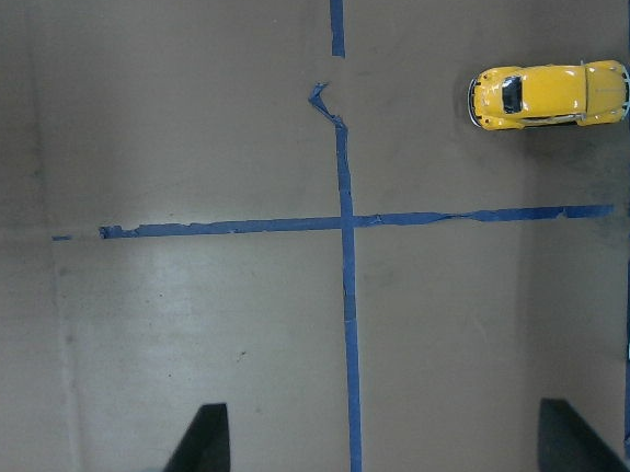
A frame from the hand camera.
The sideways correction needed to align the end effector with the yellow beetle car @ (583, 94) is 0.162 m to the right.
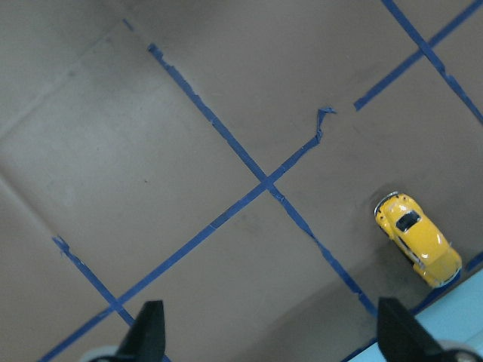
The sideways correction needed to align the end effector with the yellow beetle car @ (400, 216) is 0.162 m to the right.
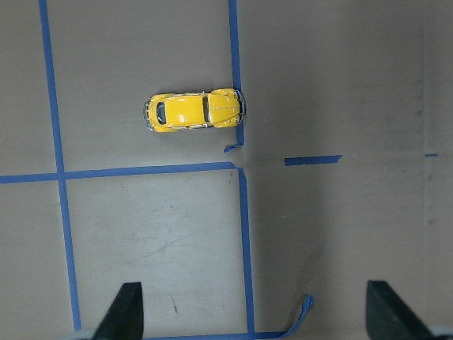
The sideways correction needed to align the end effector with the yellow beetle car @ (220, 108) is 0.022 m to the left.
